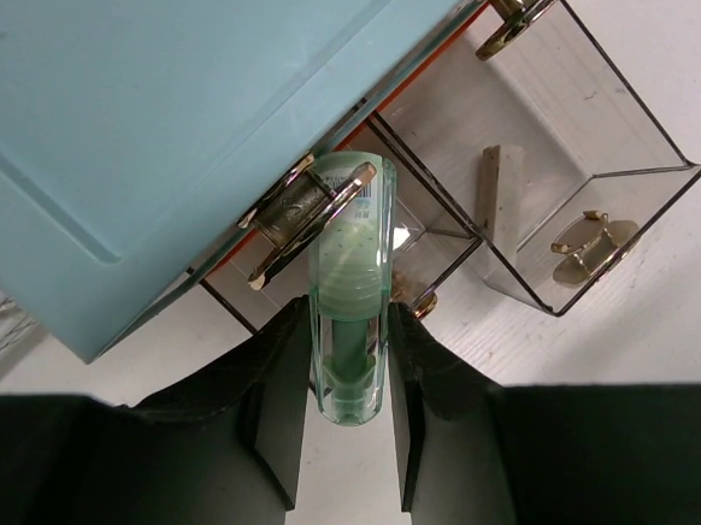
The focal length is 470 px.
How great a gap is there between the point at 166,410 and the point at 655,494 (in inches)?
2.39

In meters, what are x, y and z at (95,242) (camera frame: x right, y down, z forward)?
(-0.040, -0.003, 0.074)

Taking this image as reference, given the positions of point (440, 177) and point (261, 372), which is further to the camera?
point (440, 177)

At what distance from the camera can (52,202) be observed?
73mm

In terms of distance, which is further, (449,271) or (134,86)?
(449,271)

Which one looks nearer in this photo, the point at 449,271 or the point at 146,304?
the point at 146,304

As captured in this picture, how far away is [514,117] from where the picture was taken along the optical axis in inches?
8.95

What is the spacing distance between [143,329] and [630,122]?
226 mm

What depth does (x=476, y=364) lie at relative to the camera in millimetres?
240

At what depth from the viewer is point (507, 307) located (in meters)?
0.238

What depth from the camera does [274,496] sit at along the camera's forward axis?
0.281ft

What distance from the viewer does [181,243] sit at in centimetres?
7.5

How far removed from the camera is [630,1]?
0.744ft

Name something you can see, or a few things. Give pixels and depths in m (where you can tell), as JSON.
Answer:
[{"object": "small white block", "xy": [490, 190], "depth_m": 0.211}, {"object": "open clear drawer", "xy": [543, 96]}, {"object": "translucent green tube", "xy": [352, 264], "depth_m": 0.129}]

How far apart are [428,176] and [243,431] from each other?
0.381 feet

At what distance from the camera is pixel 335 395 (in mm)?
147

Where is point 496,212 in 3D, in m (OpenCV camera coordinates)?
(0.064, -0.022, 0.205)

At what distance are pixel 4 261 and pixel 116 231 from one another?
17 millimetres
